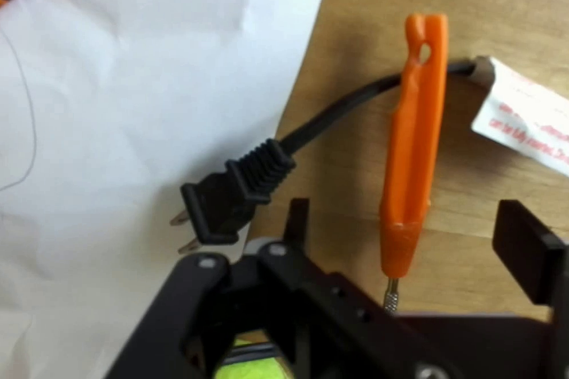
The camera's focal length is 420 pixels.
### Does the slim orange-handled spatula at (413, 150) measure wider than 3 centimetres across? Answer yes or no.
No.

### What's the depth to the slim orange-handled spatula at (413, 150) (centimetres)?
Roughly 14.6 centimetres.

